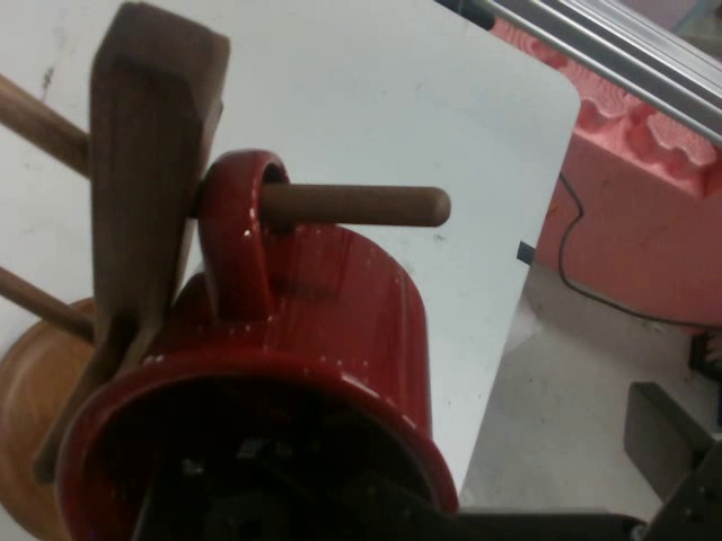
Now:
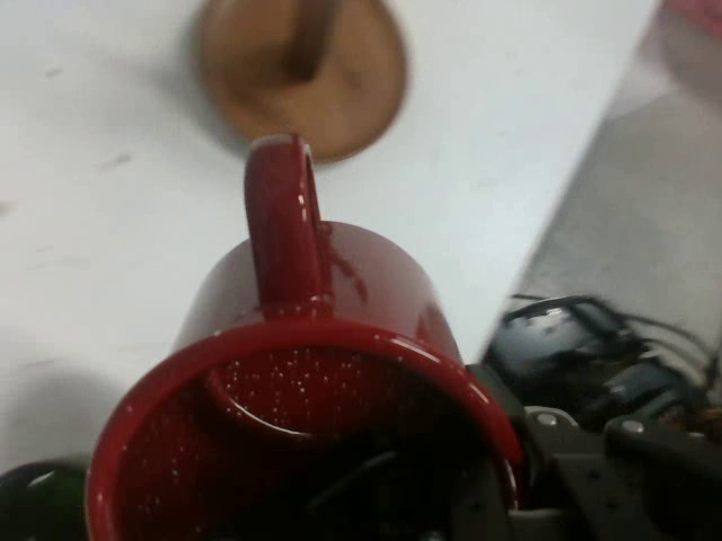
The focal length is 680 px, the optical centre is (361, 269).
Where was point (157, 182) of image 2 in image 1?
out of view
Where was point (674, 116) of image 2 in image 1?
[544, 358]
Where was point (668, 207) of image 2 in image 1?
[557, 452]
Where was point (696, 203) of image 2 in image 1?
[583, 444]
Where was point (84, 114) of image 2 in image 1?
out of view
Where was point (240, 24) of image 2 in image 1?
[39, 388]
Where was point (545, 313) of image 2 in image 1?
out of view
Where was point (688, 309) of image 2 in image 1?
out of view
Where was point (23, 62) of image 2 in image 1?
out of view
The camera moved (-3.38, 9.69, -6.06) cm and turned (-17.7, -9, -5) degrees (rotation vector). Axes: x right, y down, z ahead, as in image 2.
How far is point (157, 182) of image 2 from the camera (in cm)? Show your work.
Same point in image 1: out of view, so can't triangulate
Estimated depth ≈ 44.9 cm
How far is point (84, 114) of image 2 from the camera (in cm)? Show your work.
Same point in image 1: out of view, so can't triangulate
Estimated depth ≈ 44.4 cm
